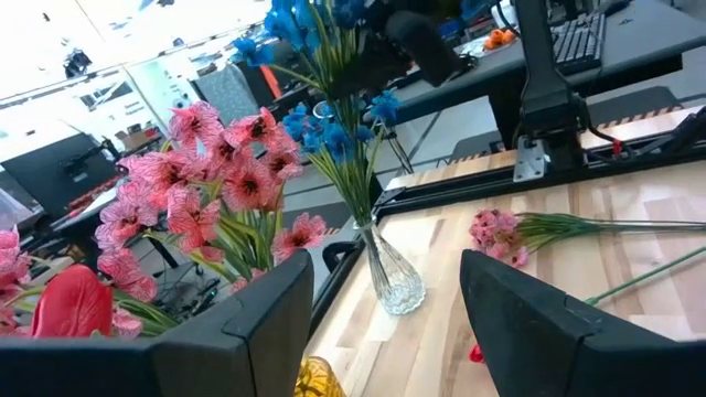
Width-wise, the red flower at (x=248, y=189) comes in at 28mm.
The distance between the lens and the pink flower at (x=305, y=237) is 208mm.
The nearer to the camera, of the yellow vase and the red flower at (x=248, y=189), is the red flower.
